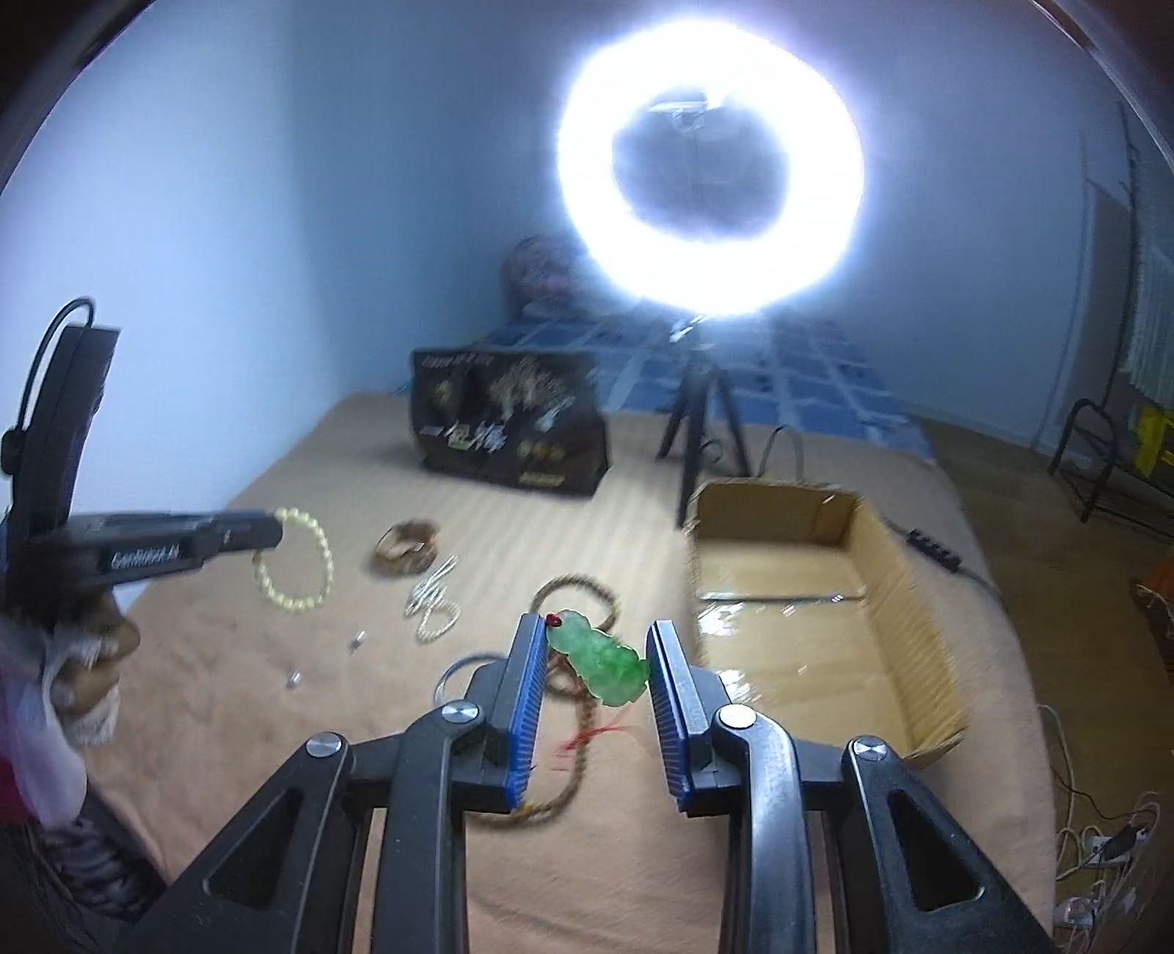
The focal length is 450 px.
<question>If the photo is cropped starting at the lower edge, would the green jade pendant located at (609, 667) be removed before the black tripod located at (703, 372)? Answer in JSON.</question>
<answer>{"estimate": "yes"}</answer>
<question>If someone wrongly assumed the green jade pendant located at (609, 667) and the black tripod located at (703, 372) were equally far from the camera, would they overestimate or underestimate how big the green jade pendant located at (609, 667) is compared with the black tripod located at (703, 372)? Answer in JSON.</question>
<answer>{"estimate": "overestimate"}</answer>
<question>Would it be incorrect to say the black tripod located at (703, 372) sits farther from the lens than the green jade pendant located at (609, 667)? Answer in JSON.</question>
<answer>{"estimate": "no"}</answer>
